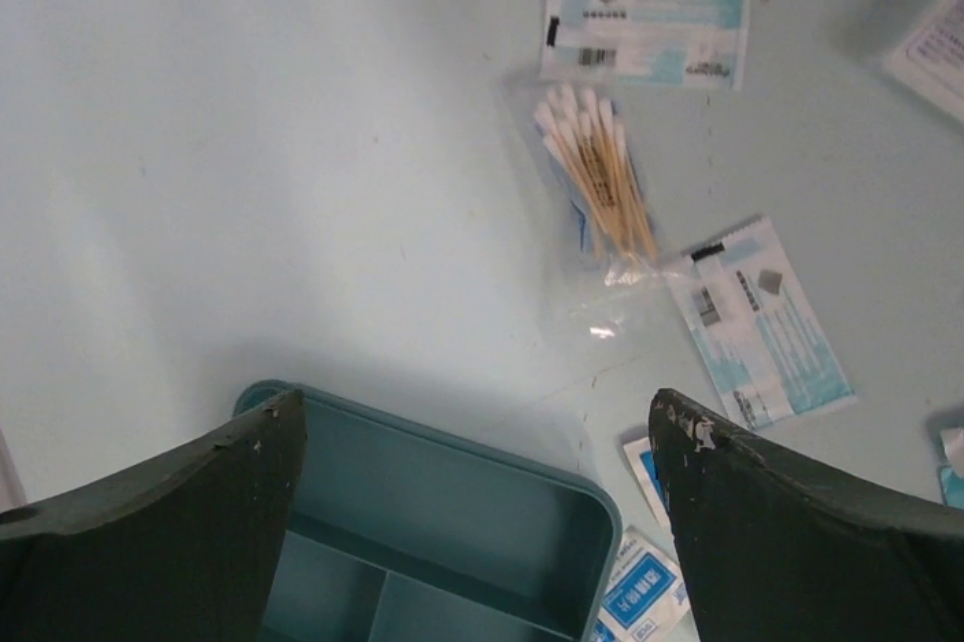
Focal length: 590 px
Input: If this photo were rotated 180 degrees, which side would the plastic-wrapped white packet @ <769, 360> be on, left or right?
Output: left
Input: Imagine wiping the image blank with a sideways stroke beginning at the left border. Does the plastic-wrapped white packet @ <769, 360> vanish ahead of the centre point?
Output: no
